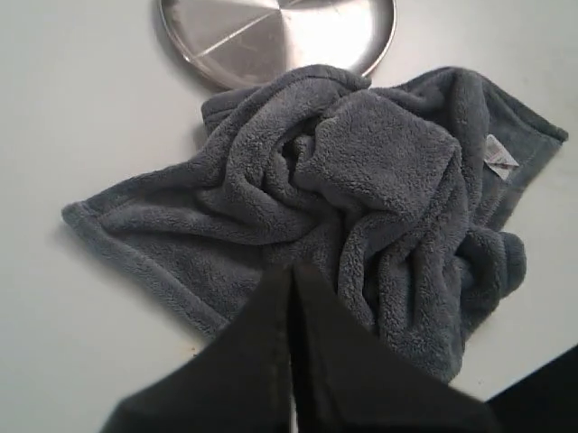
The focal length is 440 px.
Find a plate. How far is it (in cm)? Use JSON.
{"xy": [241, 42], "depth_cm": 47.7}
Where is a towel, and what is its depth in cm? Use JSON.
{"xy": [334, 173], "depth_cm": 34.7}
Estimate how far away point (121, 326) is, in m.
0.370
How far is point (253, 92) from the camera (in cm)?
41.4
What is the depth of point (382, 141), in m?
0.365
